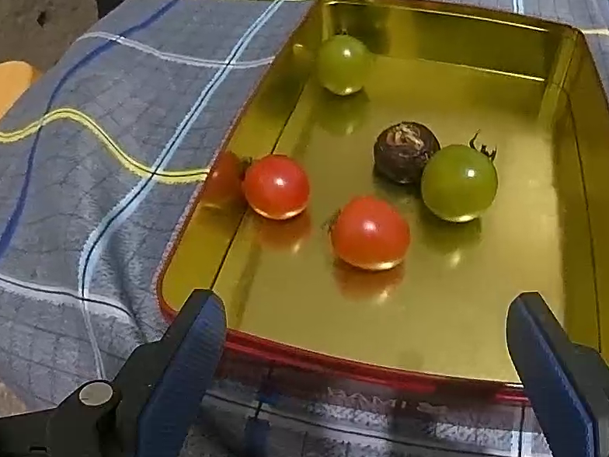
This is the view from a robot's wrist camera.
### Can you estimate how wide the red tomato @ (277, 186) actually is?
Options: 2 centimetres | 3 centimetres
3 centimetres

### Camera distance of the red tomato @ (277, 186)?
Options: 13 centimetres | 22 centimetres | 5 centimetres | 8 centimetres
22 centimetres

